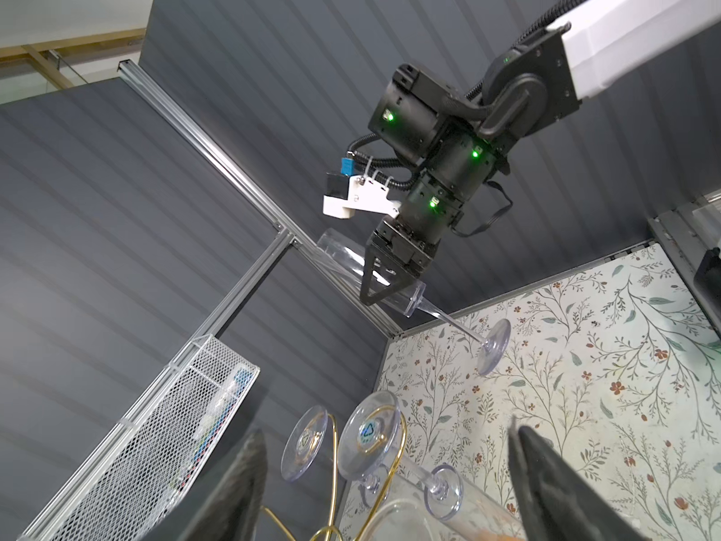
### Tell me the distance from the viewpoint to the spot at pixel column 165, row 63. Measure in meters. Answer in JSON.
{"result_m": 0.714}

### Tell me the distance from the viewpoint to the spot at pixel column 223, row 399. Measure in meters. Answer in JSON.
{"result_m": 0.549}

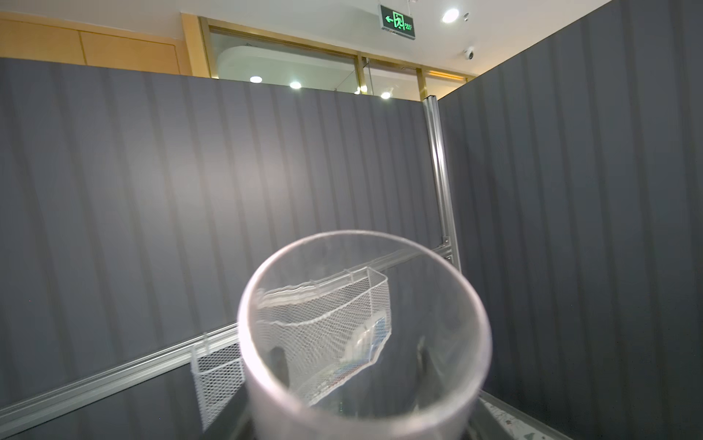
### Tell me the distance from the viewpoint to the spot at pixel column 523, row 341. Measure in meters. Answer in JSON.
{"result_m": 0.731}

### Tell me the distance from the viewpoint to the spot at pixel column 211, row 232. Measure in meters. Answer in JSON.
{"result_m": 0.493}

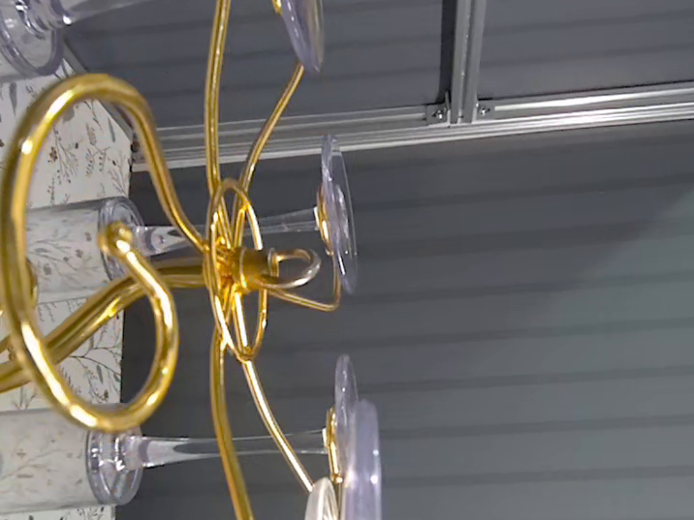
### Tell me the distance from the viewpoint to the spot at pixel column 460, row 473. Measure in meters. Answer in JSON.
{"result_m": 0.778}

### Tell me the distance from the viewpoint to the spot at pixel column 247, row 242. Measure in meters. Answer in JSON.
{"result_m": 0.238}

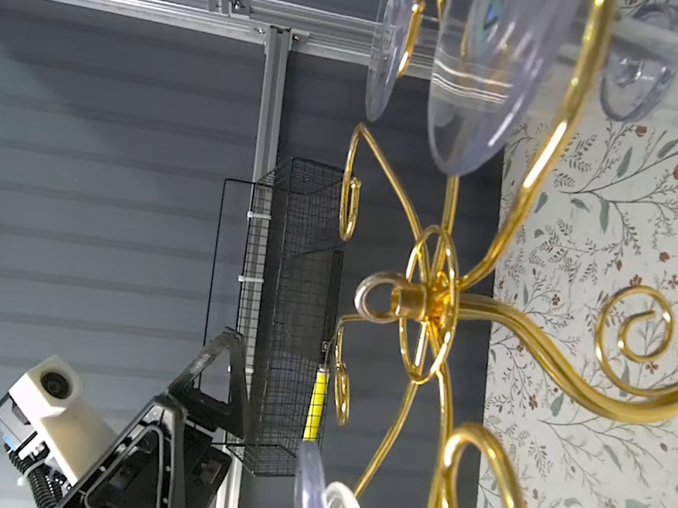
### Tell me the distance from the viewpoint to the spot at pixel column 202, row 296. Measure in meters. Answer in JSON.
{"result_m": 0.764}

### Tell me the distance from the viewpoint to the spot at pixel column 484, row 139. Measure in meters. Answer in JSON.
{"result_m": 0.113}

